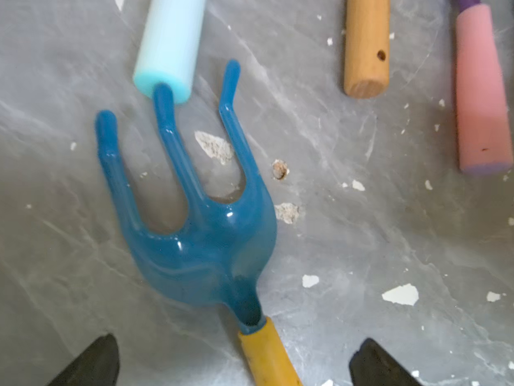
How long is the pink handle physically, in cm?
=> 10.4 cm.
Work out how far the pink handle is from the camera's viewpoint. Measure in cm.
=> 17.2 cm.
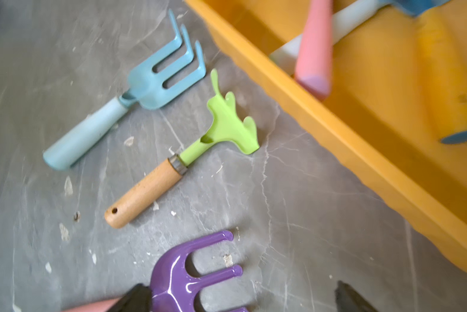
How long is the pale blue handle @ (x=64, y=153) physically, in cm?
=> 10.5 cm.
Work out how far the pale blue handle @ (x=64, y=153) is from the camera's viewpoint. Measure in cm.
=> 22.9 cm.
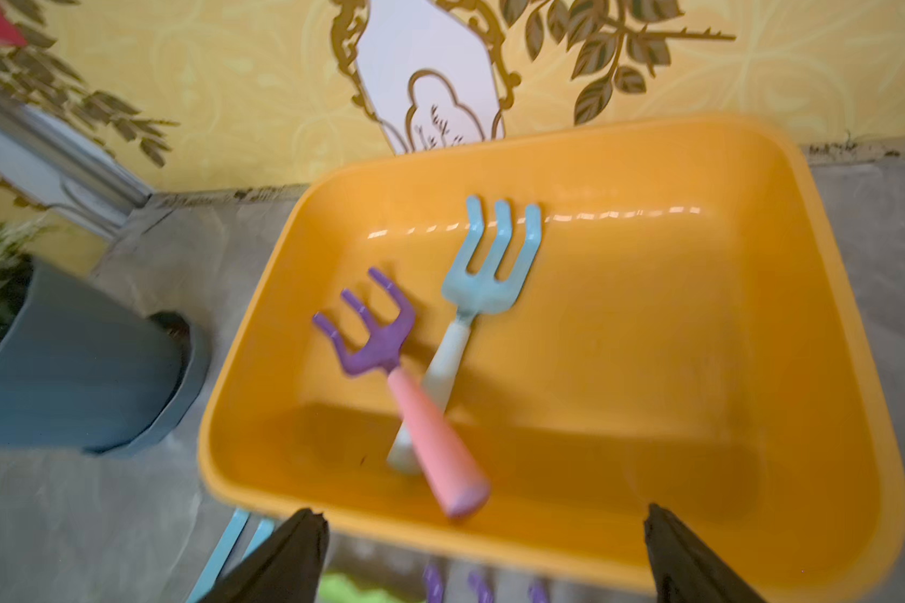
Work out how far the light blue fork is from the camera's viewpoint. Measure in cm.
=> 28.6 cm.
